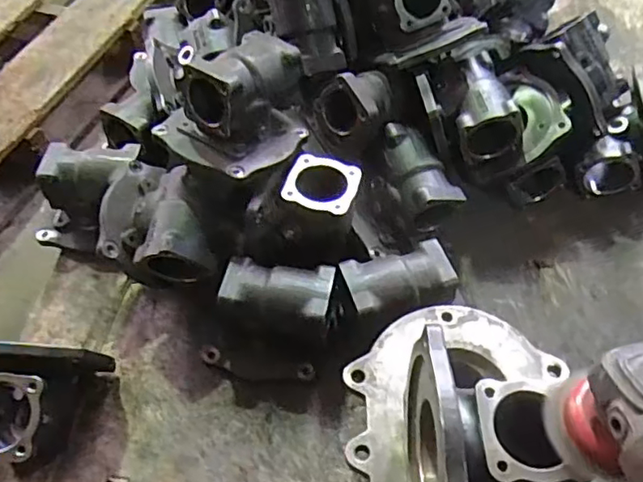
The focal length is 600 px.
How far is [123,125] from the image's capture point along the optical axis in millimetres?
836

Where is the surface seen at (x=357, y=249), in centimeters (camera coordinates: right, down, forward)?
(4.8, 1.1, 80.0)

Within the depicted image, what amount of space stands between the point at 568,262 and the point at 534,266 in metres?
0.051

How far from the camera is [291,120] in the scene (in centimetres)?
78.2

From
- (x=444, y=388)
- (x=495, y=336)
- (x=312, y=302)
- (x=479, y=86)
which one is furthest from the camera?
(x=479, y=86)

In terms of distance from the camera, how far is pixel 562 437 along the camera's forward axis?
0.386 metres

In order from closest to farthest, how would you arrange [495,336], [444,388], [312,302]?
[444,388], [495,336], [312,302]

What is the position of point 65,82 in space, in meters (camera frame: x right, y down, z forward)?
(-0.484, -0.300, 1.134)

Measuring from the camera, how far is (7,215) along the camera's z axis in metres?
1.082

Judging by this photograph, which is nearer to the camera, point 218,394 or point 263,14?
point 218,394

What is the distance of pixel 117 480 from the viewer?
0.641 m

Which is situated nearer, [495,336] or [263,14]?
[495,336]

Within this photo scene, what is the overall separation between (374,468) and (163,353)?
1.106 feet

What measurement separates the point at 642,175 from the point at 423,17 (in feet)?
1.248

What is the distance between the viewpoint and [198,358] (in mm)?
728

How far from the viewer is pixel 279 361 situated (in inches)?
28.19

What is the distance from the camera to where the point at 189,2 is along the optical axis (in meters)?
1.021

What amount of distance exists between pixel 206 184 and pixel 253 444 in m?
0.311

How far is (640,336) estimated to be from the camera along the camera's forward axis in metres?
0.754

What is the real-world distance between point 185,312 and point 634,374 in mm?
544

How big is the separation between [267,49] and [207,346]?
35.8 centimetres

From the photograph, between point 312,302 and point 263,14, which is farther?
point 263,14

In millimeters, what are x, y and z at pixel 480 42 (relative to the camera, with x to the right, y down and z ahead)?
(245, -306, 926)
